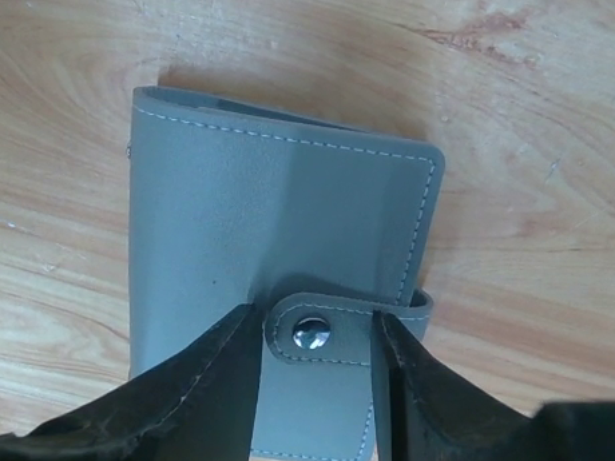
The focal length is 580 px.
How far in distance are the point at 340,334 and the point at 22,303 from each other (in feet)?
0.339

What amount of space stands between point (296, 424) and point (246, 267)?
0.177 ft

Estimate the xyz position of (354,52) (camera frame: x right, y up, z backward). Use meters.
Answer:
(0.012, 0.043, -0.139)

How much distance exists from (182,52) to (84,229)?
0.197 feet

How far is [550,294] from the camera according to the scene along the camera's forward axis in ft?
0.530

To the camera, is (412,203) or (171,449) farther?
(412,203)

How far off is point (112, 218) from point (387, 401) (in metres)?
0.097

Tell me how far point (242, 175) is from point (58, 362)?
10.5 centimetres

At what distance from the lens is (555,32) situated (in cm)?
13.2

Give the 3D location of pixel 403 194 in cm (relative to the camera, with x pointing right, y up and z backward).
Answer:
(2.3, 0.8, -13.4)

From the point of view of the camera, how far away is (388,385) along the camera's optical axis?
4.13 inches

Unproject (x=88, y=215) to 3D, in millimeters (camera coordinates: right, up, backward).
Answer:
(-62, 4, -167)

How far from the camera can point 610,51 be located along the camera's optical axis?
132 mm

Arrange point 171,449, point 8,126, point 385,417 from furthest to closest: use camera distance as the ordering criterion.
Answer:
point 8,126
point 385,417
point 171,449

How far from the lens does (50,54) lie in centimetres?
14.8

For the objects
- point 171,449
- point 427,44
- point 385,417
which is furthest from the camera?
point 427,44

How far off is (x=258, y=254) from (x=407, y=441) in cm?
7.1

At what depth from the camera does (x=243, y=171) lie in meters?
0.133

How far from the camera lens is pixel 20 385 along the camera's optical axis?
19.8 cm

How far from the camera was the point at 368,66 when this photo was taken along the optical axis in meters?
0.140

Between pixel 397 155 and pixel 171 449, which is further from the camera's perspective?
pixel 397 155

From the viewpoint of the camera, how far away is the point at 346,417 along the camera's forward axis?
16.6 centimetres

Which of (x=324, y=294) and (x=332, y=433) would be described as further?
(x=332, y=433)
